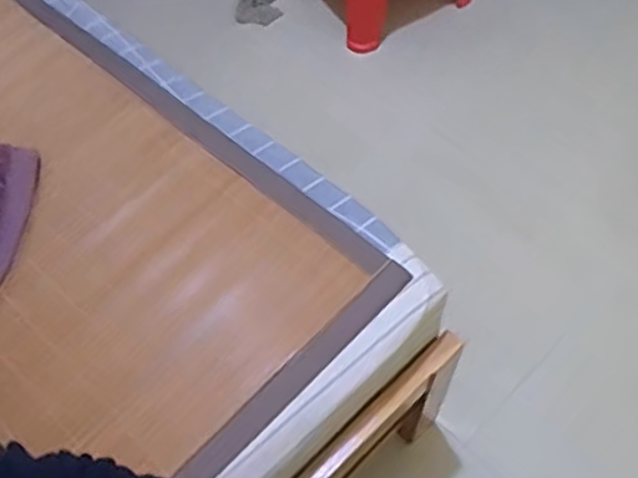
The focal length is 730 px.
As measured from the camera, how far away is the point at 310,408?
102.2 centimetres

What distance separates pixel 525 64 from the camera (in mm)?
2100

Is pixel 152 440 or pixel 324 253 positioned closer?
pixel 152 440

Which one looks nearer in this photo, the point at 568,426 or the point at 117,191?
the point at 117,191

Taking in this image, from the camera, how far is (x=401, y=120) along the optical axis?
80.48 inches

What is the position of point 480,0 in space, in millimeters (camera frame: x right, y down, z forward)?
(482, -719, 2226)

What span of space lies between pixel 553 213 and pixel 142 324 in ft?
4.07

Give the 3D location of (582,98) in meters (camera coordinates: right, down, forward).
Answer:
(0.718, -0.383, 2.034)

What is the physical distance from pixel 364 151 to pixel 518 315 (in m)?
0.61

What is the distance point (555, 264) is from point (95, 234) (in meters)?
1.24

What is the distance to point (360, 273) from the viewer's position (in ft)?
3.69

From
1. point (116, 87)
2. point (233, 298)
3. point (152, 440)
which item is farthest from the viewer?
point (116, 87)

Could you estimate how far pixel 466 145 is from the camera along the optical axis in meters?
2.02

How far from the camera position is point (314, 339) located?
106.3 cm

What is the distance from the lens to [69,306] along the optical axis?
1.09 metres

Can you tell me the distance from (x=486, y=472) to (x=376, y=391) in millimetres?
901

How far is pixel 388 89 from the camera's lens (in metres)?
2.08

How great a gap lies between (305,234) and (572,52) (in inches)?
51.88

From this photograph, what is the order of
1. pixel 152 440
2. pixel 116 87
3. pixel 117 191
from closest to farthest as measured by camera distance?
pixel 152 440 < pixel 117 191 < pixel 116 87

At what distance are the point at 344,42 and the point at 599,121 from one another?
0.75 m

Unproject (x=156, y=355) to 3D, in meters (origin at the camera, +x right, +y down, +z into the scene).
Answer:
(-0.240, 0.172, 1.054)

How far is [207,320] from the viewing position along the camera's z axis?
108.5 cm

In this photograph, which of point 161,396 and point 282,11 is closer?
point 161,396
